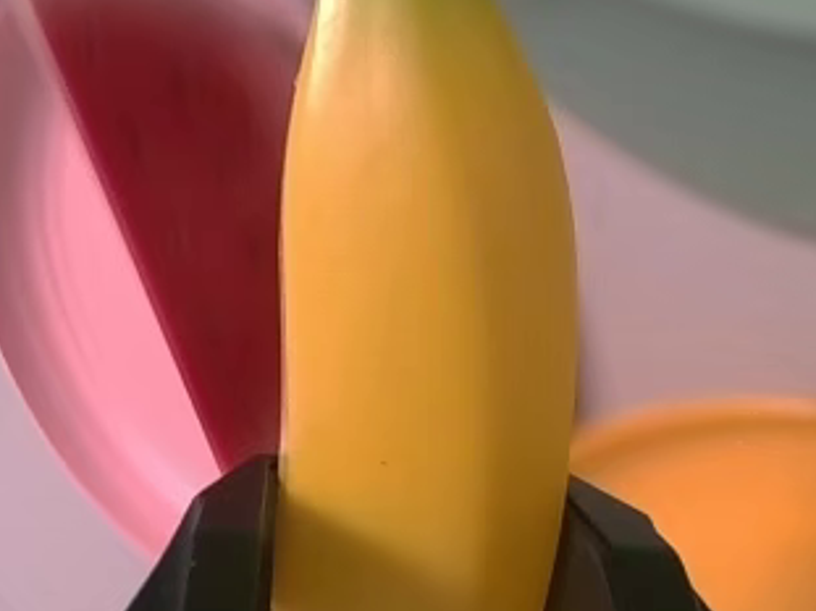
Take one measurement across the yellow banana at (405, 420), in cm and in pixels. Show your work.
True span ≈ 3.1 cm
Endpoints: (288, 416), (571, 426)
Span in pixels = sqrt((571 - 288)^2 + (426 - 416)^2) = 283 px
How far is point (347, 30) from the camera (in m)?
0.10
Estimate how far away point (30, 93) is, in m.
0.29
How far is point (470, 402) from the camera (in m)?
0.10
